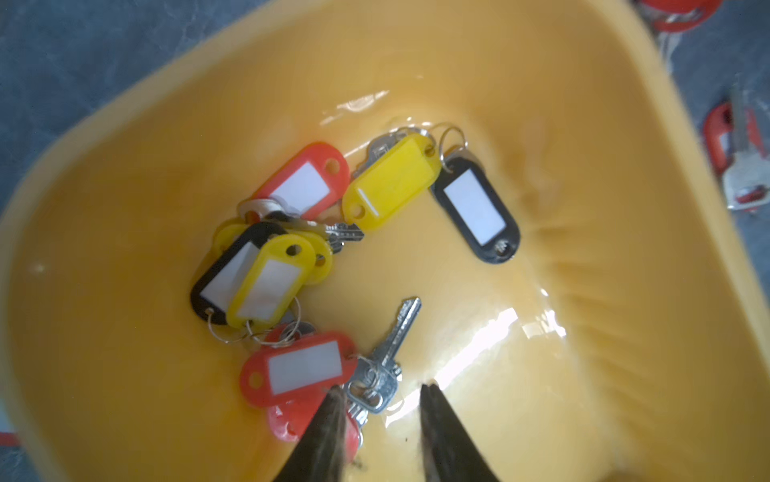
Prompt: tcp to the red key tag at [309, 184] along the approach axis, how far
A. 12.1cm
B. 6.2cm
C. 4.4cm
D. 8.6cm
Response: C. 4.4cm

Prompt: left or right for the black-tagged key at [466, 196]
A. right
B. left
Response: A. right

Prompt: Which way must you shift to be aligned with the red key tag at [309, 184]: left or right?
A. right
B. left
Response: B. left

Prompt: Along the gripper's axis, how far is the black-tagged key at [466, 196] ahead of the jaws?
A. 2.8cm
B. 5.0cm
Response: B. 5.0cm

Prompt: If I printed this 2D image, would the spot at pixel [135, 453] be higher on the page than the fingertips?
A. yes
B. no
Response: B. no

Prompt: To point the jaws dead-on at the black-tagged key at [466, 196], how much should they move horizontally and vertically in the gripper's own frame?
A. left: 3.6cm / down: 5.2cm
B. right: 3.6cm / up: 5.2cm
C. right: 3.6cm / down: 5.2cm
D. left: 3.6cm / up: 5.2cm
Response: B. right: 3.6cm / up: 5.2cm

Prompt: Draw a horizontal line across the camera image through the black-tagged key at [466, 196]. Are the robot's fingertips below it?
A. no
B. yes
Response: B. yes

